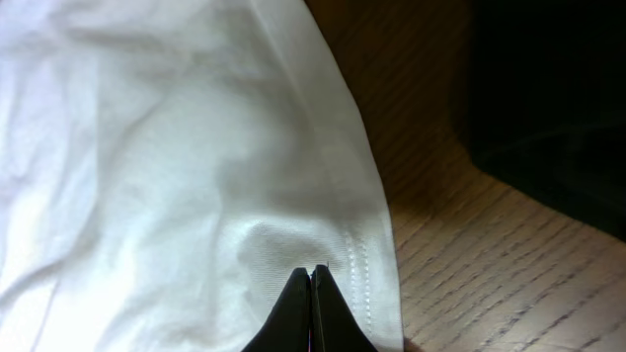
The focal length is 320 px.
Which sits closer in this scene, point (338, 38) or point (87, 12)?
point (338, 38)

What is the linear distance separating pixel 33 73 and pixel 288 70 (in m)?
0.157

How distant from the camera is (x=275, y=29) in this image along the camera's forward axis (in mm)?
133

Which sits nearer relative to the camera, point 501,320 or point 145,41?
point 501,320

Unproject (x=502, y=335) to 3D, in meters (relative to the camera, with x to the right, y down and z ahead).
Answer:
(0.069, 0.058, 0.116)

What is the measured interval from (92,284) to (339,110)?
16.7cm

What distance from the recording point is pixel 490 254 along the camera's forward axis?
4.51 inches

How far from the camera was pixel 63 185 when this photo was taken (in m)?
0.181

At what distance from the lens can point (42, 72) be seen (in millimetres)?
177

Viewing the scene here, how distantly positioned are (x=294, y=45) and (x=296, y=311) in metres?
0.105

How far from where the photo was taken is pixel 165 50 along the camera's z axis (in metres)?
0.150

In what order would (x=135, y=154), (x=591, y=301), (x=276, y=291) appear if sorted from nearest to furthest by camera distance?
(x=591, y=301) → (x=276, y=291) → (x=135, y=154)

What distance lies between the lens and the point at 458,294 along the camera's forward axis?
0.120 metres

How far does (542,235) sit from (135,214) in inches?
7.00

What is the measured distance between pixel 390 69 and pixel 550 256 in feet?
0.279

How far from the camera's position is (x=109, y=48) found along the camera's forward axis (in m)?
0.160

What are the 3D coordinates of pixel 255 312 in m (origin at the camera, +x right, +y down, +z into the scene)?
(-0.026, 0.062, 0.144)

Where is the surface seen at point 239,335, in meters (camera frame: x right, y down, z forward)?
(-0.034, 0.074, 0.148)

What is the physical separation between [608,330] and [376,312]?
0.075 meters

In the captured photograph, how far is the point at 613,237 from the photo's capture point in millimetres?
101

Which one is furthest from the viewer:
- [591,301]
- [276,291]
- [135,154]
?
[135,154]

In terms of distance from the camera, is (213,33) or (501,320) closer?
(501,320)

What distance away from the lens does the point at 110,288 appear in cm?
17.3
